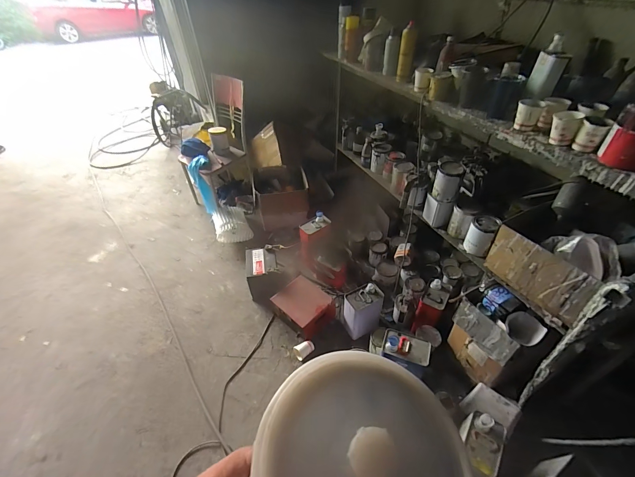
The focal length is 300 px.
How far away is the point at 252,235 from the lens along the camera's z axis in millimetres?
2039

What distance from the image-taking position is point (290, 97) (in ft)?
8.099

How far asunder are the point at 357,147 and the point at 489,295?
3.522 ft

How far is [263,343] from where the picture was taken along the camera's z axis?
60.39 inches

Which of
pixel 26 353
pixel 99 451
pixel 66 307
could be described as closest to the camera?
pixel 99 451

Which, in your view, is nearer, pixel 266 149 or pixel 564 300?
pixel 564 300

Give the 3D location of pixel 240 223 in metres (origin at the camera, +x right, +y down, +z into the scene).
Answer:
(-0.511, -0.096, 2.008)

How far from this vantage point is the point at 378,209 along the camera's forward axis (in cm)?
204.2

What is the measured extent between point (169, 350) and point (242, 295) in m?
0.454

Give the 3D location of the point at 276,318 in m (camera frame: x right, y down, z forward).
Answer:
(-0.221, 0.426, 1.631)

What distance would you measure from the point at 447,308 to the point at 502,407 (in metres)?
0.411

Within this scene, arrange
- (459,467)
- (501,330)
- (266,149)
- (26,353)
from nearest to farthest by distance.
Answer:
(459,467) < (501,330) < (26,353) < (266,149)

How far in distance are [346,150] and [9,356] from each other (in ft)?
6.773

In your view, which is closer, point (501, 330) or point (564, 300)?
point (564, 300)

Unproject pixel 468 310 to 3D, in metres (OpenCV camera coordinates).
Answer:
(0.580, 0.278, 1.173)

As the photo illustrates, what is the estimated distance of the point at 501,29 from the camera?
51.22 inches

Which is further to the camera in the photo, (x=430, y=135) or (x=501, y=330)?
(x=430, y=135)

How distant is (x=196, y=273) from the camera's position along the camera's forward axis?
1.902 meters

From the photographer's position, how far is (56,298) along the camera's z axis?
1725 millimetres

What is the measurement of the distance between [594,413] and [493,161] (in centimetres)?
108.1

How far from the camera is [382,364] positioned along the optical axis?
167 millimetres

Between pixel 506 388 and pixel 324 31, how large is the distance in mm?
2436

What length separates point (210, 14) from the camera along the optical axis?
220.0cm
